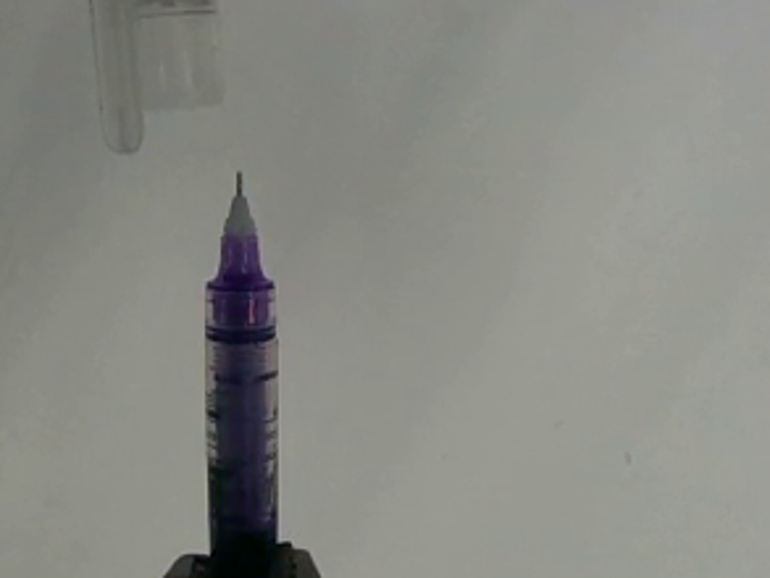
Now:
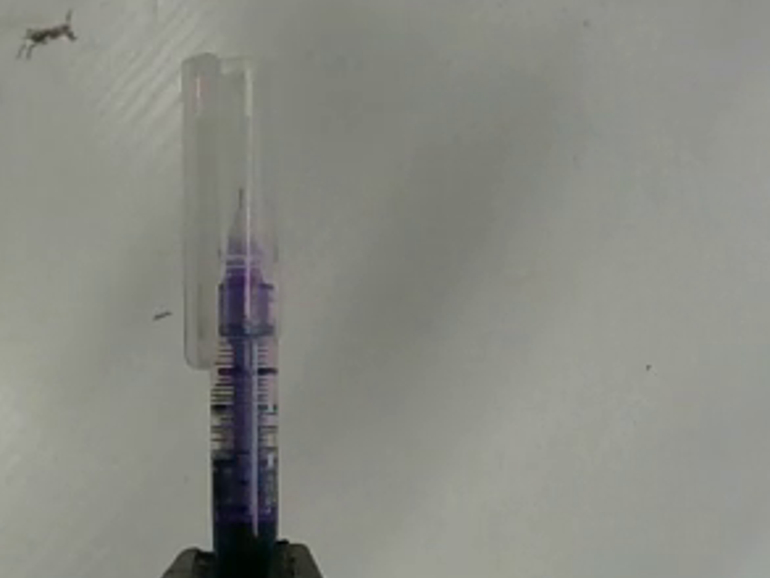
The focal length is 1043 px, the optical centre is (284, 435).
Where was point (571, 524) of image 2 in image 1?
[371, 123]
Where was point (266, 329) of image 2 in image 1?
moved
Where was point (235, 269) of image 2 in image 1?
moved
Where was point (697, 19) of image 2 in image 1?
out of view
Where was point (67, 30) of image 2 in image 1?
out of view
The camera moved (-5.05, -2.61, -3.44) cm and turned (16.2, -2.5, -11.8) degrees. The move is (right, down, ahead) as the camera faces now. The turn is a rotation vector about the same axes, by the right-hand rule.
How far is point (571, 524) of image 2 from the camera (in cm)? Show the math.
In image 1: (371, 123)
Lens distortion: small
With the camera's turn undone = (371, 123) rotated by (-16.2, 2.5, 11.8) degrees = (443, 452)
Shift in x = 443 - 571 = -128 px
Pixels from centre = 443 - 284 = 159 px
Depth = (focal length × move right - pixels from centre × move ahead) / shift = (1043 × (-5.05) - 159 × (-3.44)) / (-128) = (-5267.15 - (-546.96)) / (-128) = -4720.19 / (-128) = 36.9 cm
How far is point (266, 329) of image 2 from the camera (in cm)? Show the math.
In image 1: it moved, so can't triangulate
Depth by eye ≈ 14.0 cm
